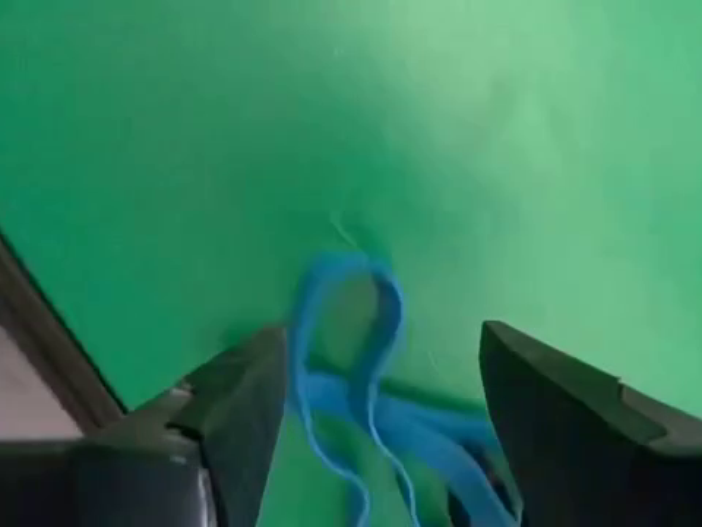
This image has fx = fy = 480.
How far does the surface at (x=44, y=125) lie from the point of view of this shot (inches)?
6 in

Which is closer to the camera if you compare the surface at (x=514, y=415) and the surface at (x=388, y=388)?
the surface at (x=514, y=415)

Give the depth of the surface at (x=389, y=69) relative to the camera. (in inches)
5 in

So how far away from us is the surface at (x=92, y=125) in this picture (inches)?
6 in

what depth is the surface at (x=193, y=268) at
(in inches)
6 in

